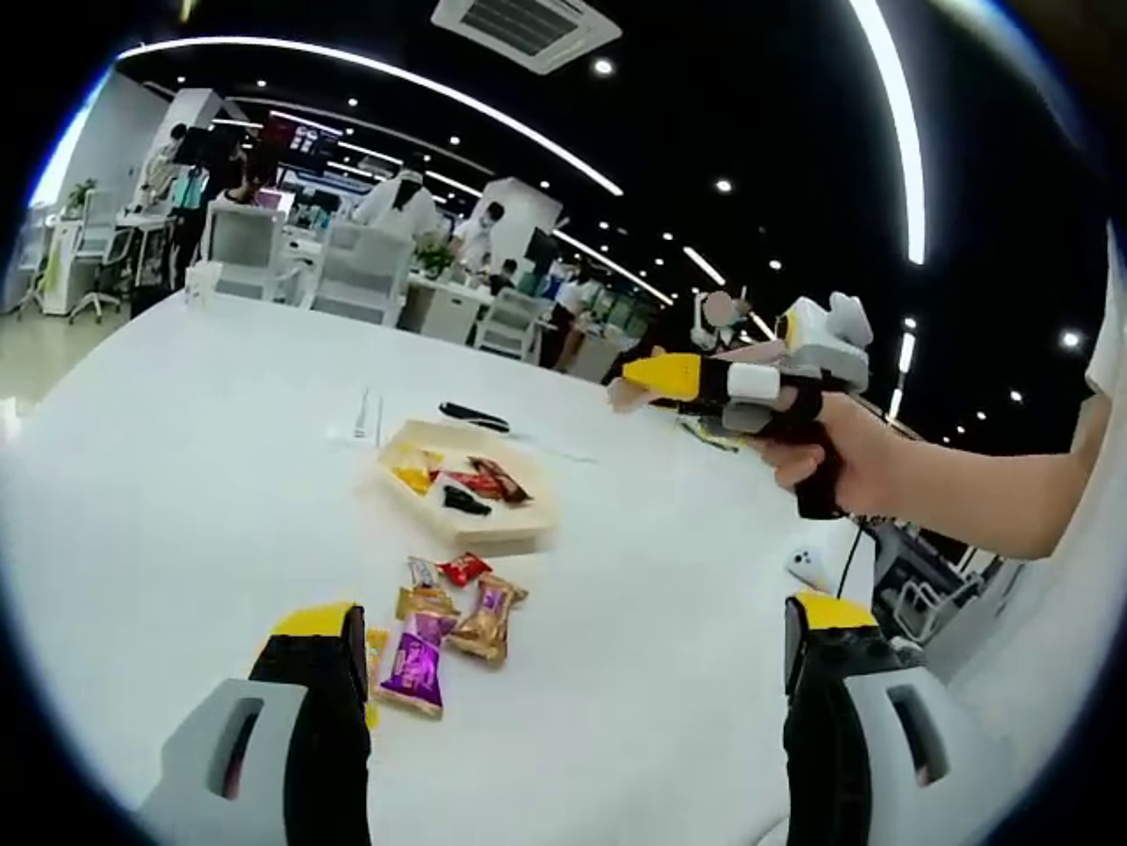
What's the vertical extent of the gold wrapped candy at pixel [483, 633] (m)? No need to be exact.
0.02 metres
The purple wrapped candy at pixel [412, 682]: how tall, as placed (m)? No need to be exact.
0.02 metres
